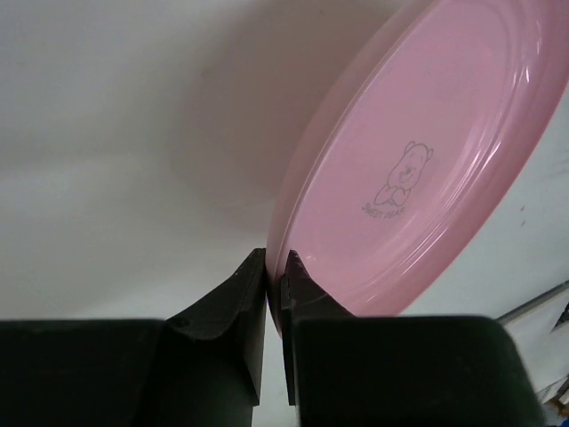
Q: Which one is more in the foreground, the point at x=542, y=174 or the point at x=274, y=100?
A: the point at x=274, y=100
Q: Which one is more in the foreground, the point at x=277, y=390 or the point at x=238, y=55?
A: the point at x=238, y=55
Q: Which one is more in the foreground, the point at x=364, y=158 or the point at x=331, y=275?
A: the point at x=364, y=158
